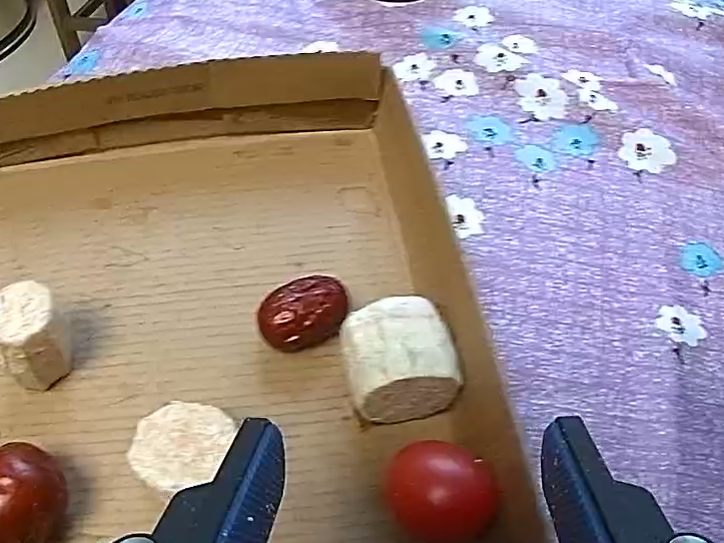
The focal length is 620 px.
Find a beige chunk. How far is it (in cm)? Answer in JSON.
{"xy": [175, 448], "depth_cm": 15.6}
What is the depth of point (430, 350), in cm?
18.0
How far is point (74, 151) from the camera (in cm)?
24.3
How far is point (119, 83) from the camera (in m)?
0.226
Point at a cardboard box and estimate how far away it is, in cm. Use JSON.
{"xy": [421, 183], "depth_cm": 22.3}
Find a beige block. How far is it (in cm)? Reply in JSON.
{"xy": [401, 358], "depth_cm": 17.5}
